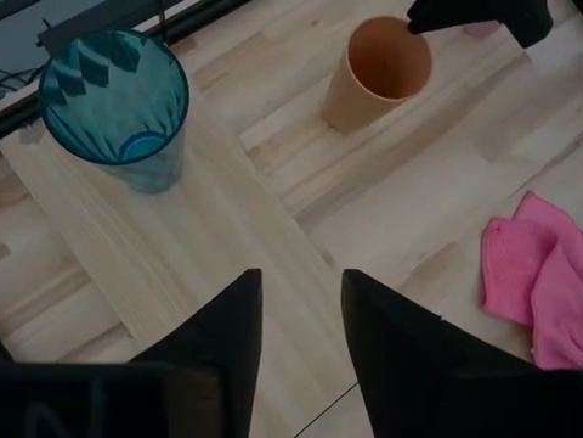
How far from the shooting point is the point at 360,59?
416 mm

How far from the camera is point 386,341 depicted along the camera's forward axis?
0.076 meters

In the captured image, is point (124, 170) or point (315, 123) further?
point (315, 123)

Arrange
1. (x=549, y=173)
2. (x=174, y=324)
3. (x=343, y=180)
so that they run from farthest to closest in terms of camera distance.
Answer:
(x=549, y=173)
(x=343, y=180)
(x=174, y=324)

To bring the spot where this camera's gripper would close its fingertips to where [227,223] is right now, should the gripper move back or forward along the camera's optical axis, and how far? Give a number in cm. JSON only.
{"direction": "forward", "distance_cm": 28.6}

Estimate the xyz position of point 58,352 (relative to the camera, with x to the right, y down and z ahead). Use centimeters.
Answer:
(-23.9, 13.7, 38.5)

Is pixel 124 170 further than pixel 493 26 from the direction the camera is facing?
No

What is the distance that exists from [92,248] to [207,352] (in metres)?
0.352

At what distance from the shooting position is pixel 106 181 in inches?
14.83

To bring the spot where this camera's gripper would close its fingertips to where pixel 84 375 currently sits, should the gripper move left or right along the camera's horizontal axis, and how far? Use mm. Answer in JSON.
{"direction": "left", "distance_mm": 22}

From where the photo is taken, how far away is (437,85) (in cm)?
52.6

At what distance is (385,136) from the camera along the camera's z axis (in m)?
0.498

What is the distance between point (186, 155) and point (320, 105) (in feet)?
0.601

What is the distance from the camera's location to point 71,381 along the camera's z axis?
0.033 meters

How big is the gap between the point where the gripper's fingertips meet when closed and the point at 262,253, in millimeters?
291

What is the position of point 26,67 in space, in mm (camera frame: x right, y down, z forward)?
(-854, -487, 1205)

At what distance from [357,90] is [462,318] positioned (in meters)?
0.304

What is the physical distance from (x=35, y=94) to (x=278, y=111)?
26.7 centimetres

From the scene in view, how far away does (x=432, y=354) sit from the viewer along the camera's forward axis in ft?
0.206

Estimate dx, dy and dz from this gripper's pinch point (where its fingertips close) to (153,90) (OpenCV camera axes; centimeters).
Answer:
(-11.2, -12.1, 19.3)

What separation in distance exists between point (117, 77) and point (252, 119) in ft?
0.668

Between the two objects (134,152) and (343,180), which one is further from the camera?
(343,180)

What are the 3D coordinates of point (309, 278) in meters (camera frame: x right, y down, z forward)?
(0.017, 0.061, 0.406)

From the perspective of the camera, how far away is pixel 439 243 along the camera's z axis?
1.618 feet

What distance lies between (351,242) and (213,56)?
276 mm

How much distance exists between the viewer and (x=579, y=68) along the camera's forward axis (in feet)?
1.905

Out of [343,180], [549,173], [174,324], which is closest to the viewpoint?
[174,324]
